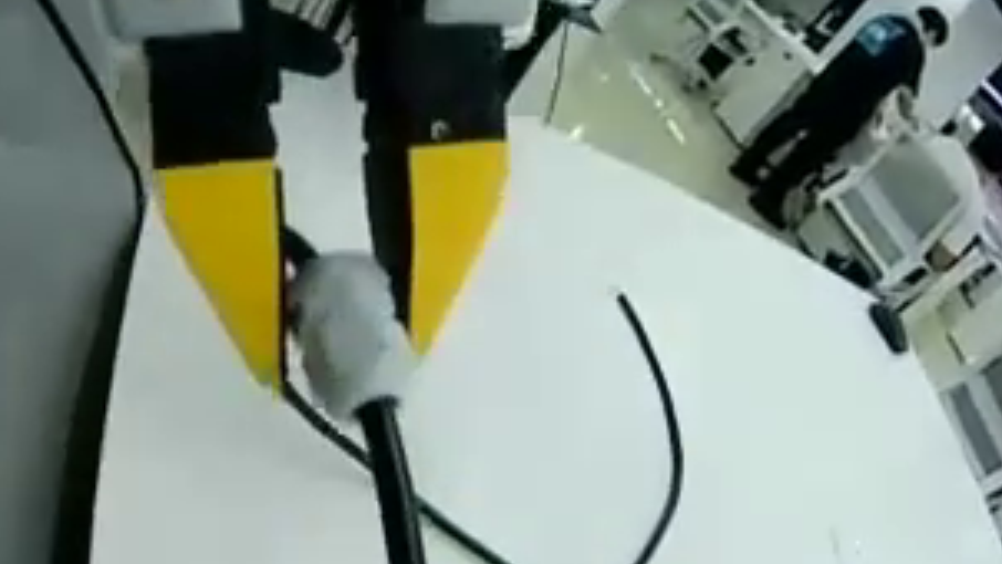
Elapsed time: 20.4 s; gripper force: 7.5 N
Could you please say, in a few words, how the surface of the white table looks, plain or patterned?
Plain, without a pattern

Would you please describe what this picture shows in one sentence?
A gripper with yellow-covered fingers is around a grey object with a black cable or rod extending from it, above a white table, while a person in dark clothes stands in the background.

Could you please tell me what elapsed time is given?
The elapsed time given is 20.4 s.

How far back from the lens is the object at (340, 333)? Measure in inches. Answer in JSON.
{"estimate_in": 4.7}

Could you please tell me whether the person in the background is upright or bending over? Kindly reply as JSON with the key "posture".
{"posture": "bending over"}

